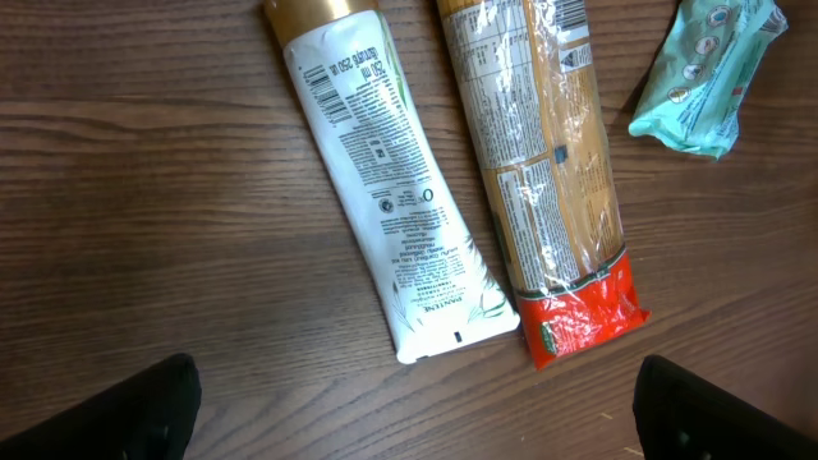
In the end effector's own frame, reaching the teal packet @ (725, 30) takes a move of 0.198 m to the right, 0.072 m up and 0.218 m forward.
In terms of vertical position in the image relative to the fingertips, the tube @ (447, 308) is further up.
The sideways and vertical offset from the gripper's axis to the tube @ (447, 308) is 0.021 m to the right and 0.064 m down.
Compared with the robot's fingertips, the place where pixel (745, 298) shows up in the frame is higher.
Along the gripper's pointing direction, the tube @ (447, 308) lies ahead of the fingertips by 0.113 m.
